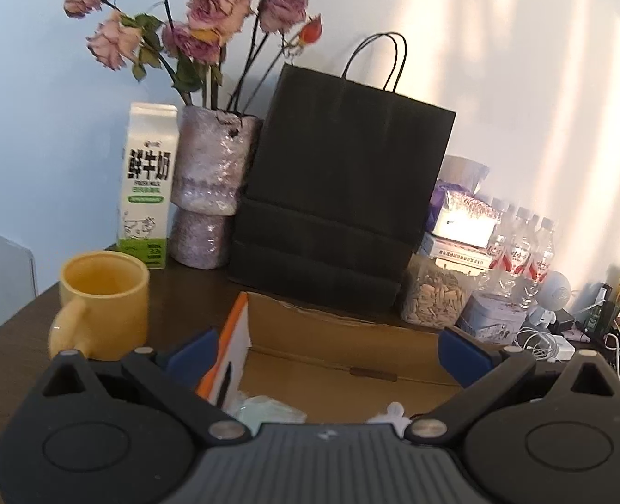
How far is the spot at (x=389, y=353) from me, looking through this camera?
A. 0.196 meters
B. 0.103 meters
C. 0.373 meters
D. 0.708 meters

C.

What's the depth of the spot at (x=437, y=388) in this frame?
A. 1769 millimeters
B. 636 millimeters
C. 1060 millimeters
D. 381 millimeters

D.

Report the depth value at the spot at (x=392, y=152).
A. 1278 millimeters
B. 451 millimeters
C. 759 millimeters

B.

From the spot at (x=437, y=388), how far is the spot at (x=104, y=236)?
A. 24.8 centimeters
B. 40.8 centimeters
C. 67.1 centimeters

C.

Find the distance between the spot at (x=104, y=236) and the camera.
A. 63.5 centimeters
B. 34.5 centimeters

A.

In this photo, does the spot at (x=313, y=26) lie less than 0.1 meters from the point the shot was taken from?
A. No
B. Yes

A.

